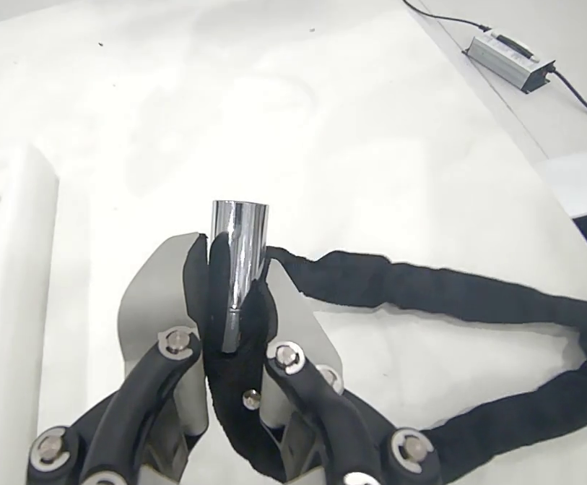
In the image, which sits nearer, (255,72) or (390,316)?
(390,316)

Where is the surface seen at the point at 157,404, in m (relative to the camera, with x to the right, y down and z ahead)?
(-0.030, 0.036, 0.070)

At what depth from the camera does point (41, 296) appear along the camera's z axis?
0.723 feet

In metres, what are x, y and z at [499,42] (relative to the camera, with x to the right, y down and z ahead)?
(0.719, -0.697, 1.327)

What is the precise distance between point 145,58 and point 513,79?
1334 mm

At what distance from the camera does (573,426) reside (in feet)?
0.617

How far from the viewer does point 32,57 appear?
15.43 inches

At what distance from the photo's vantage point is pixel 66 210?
26.9 cm

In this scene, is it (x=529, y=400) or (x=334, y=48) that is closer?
(x=529, y=400)

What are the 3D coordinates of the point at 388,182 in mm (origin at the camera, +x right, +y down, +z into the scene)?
(73, -47, 290)

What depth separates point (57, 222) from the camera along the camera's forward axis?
0.263m

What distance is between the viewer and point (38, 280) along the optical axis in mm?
222

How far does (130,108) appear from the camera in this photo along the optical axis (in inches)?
13.26

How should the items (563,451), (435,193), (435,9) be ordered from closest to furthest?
(563,451) → (435,193) → (435,9)

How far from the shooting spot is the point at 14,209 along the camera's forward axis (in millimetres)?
219

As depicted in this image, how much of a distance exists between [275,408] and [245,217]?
6.1 cm

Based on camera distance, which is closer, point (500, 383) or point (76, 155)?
point (500, 383)

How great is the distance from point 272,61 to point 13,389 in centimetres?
37.3

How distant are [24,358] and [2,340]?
0.021 m

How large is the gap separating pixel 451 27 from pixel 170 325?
178.1cm

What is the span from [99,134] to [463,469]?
0.382 m

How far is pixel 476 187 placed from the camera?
11.32 inches

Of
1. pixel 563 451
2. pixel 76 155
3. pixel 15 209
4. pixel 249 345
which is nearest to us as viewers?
pixel 249 345
